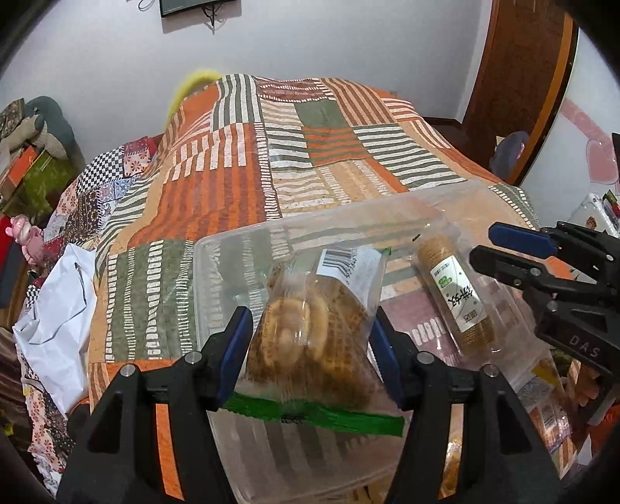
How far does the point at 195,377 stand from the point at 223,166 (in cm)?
36.0

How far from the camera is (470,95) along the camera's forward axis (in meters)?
1.435

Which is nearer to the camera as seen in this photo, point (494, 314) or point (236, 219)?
point (494, 314)

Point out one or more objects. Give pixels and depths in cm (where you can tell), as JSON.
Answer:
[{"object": "white plastic bag", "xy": [54, 310]}, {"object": "clear plastic storage box", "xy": [217, 279]}, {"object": "roll", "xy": [457, 294], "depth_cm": 15.8}]

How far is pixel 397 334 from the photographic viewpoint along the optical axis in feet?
0.287

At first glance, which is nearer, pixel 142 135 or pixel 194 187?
pixel 194 187

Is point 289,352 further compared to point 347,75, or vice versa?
point 347,75

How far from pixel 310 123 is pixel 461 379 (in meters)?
0.509

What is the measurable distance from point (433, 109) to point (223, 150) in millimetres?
2062

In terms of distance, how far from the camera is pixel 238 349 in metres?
0.084

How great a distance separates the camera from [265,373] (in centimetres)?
8.2

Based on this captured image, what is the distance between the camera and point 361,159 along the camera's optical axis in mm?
412

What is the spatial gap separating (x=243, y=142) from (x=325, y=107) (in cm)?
23.6

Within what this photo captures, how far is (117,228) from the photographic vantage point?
0.836ft

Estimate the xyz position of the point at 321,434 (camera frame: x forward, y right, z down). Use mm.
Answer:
(132, 8, 131)

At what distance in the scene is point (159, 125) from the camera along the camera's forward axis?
1047 mm

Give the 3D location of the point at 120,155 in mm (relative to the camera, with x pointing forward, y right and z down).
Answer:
(578, -659, -328)

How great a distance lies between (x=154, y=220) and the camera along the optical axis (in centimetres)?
28.8
